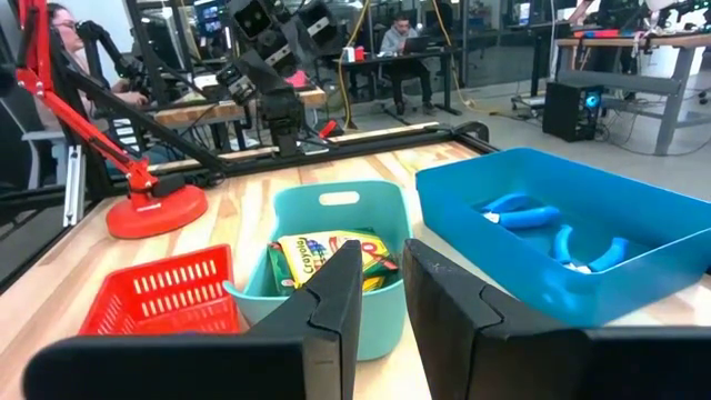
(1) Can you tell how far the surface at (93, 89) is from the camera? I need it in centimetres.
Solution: 62.0 centimetres
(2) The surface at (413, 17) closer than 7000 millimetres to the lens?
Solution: yes
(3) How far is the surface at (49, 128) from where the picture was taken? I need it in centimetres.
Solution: 184.2 centimetres
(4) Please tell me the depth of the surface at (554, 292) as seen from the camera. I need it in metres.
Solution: 0.299 metres
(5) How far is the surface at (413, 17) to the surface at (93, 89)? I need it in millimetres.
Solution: 4450 millimetres
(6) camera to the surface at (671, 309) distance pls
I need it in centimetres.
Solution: 30.4 centimetres
